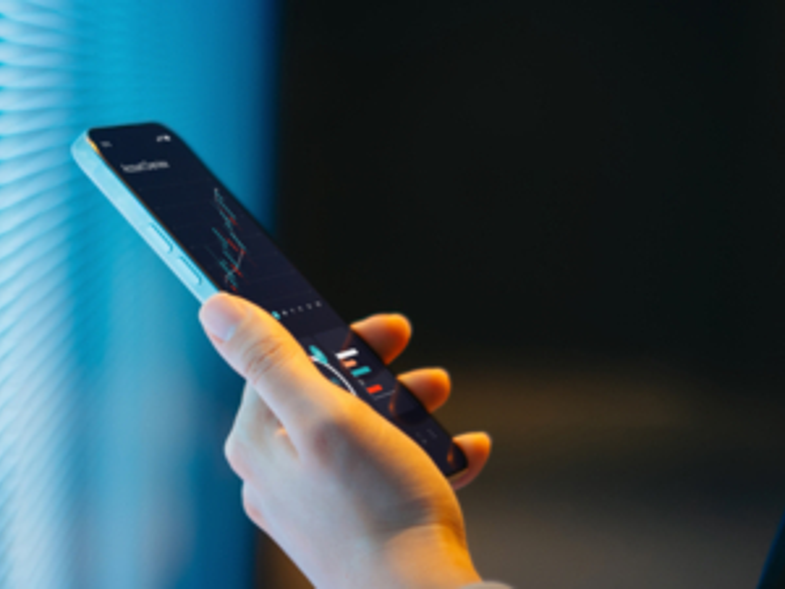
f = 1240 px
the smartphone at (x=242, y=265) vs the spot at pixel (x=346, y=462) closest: the spot at pixel (x=346, y=462)
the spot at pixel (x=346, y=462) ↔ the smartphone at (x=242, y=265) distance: 2.9 inches
